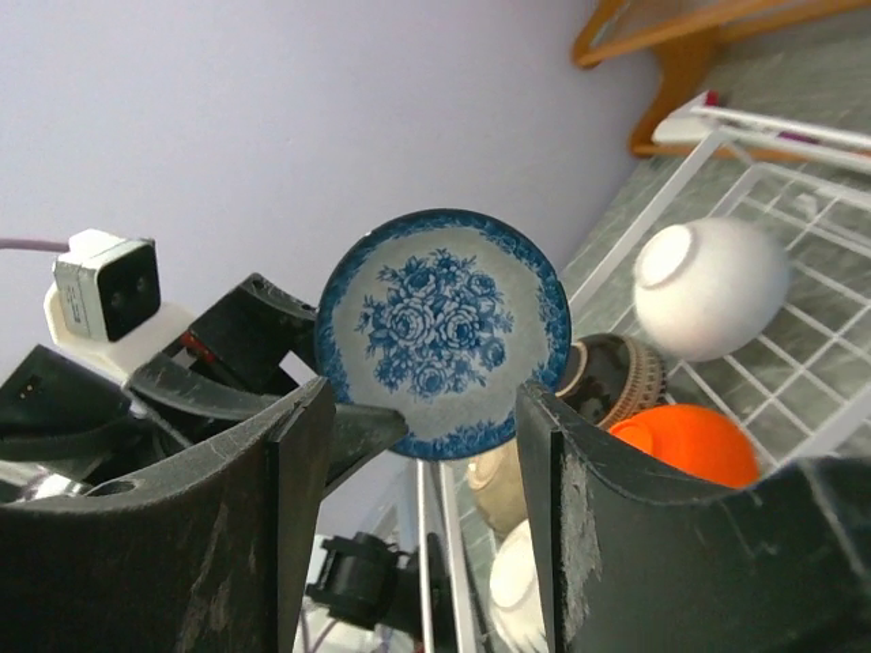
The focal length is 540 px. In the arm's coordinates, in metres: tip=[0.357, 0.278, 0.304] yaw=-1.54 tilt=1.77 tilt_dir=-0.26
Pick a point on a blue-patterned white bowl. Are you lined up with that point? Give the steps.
Blue-patterned white bowl: at (442, 312)
Spot straight below the gripper: right of the image
Error right in the image ≈ -0.032 m
Error up in the image ≈ 0.111 m
Image right, in the arm's axes = (cos(yaw), sin(yaw)) = (cos(-1.54), sin(-1.54)) = (0.031, -1.000)
Image up, in the arm's axes = (-sin(yaw), cos(yaw)) = (1.000, 0.031)
Move = error right × image right + error up × image up = -0.032 × (0.031, -1.000) + 0.111 × (1.000, 0.031) = (0.110, 0.035) m
Goal = tip + move = (0.357, 0.278) + (0.110, 0.035) = (0.467, 0.313) m
Length of the move = √(0.110² + 0.035²) = 0.115 m
Lined up (within 0.02 m)? 0.115 ≥ 0.02, so no
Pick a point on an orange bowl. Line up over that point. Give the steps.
Orange bowl: at (687, 436)
Spot straight below the gripper: right of the image
Error right in the image ≈ -0.025 m
Error up in the image ≈ 0.132 m
Image right, in the arm's axes = (cos(yaw), sin(yaw)) = (cos(-1.54), sin(-1.54)) = (0.031, -1.000)
Image up, in the arm's axes = (-sin(yaw), cos(yaw)) = (1.000, 0.031)
Move = error right × image right + error up × image up = -0.025 × (0.031, -1.000) + 0.132 × (1.000, 0.031) = (0.131, 0.029) m
Goal = tip + move = (0.357, 0.278) + (0.131, 0.029) = (0.488, 0.307) m
Length of the move = √(0.131² + 0.029²) = 0.134 m
Already lined up (within 0.02 m)? 0.134 ≥ 0.02, so no
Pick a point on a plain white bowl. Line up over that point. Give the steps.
Plain white bowl: at (712, 275)
Spot straight below the gripper: right of the image
Error right in the image ≈ 0.053 m (measured parallel to the ground, though from here the point appears left of the landing spot)
Error up in the image ≈ 0.217 m
Image right, in the arm's axes = (cos(yaw), sin(yaw)) = (cos(-1.54), sin(-1.54)) = (0.031, -1.000)
Image up, in the arm's axes = (-sin(yaw), cos(yaw)) = (1.000, 0.031)
Move = error right × image right + error up × image up = 0.053 × (0.031, -1.000) + 0.217 × (1.000, 0.031) = (0.219, -0.046) m
Goal = tip + move = (0.357, 0.278) + (0.219, -0.046) = (0.576, 0.232) m
Length of the move = √(0.219² + (-0.046)²) = 0.224 m
Already lined up (within 0.02 m)? 0.224 ≥ 0.02, so no
